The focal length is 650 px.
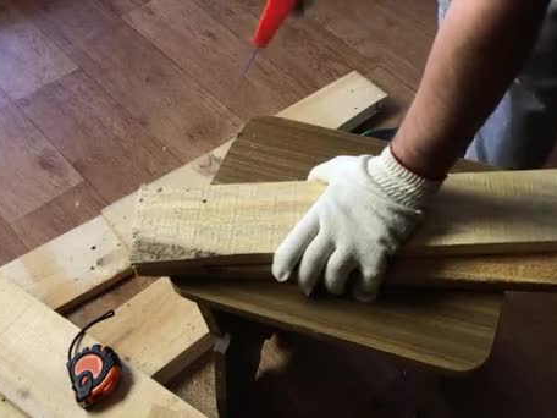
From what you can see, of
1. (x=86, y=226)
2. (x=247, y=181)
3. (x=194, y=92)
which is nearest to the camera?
(x=247, y=181)

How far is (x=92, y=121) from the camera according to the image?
4.40 ft

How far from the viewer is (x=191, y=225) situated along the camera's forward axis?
0.68m

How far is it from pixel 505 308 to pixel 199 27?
36.2 inches

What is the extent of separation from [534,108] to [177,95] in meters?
0.74

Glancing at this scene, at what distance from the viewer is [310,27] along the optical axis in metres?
1.52

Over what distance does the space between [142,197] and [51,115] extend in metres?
0.75

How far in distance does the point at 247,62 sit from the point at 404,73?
0.35 m

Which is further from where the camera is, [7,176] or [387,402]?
[7,176]

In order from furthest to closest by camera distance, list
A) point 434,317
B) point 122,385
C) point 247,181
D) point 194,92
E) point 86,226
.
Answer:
point 194,92
point 86,226
point 122,385
point 247,181
point 434,317

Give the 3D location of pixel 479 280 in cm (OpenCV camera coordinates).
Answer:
(20, 7, 63)

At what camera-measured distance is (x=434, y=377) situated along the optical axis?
3.34ft

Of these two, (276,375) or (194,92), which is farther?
(194,92)

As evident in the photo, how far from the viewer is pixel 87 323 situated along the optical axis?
1.07 metres

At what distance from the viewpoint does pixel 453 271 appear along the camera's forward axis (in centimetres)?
64

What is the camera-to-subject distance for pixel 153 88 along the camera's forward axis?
4.58 ft

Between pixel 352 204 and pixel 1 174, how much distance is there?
873 millimetres

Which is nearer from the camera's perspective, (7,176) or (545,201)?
(545,201)

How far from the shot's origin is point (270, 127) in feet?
2.65

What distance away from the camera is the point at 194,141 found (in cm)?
131

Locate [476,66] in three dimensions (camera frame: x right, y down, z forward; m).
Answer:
(0.16, -0.11, 0.52)

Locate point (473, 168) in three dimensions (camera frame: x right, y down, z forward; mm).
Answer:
(229, -48, 764)

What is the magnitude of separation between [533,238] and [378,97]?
734mm
